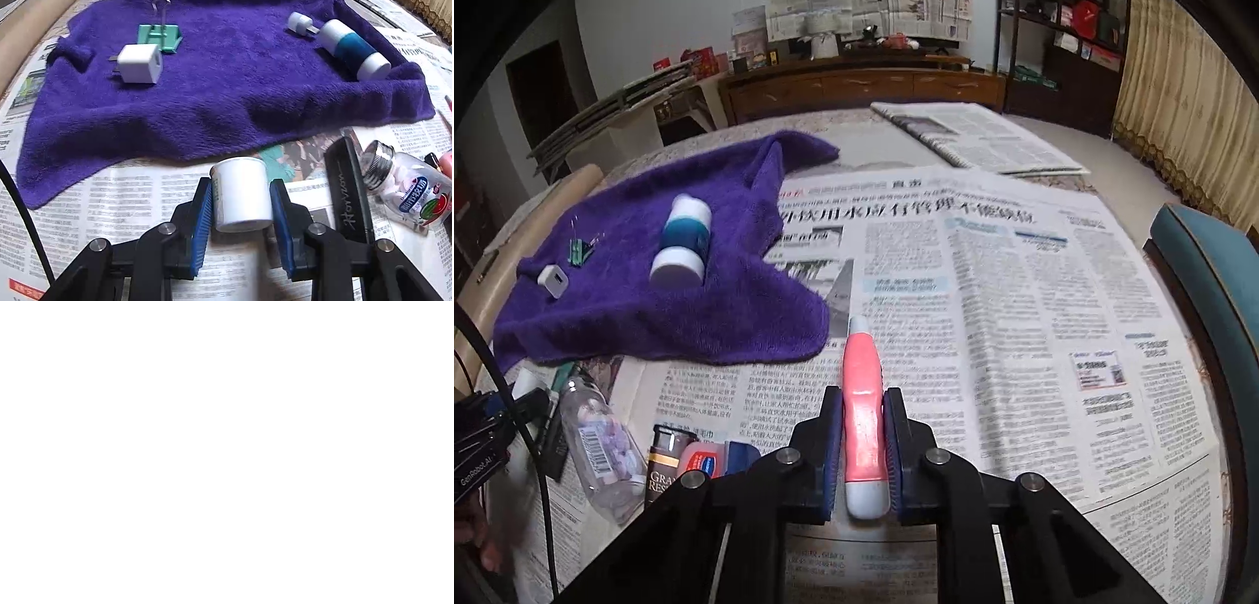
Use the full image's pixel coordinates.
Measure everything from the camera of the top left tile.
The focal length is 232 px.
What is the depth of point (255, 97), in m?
0.132
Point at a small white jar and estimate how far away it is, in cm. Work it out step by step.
Pixel: (242, 193)
Opposite edges: (213, 197), (269, 192)
Size in pixels = √((269 − 213)² + (197 − 192)²) = 56 px
Physical size ≈ 2.6 cm
Distance from the camera = focal length × physical size ÷ size in pixels = 232 × 2.6 ÷ 56 = 10.8 cm
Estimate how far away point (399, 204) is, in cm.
11.9
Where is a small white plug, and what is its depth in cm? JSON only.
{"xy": [301, 23], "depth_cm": 23.2}
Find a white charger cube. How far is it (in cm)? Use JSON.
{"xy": [139, 64], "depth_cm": 16.2}
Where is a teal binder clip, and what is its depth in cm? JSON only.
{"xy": [159, 38], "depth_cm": 20.2}
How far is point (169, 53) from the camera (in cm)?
20.5
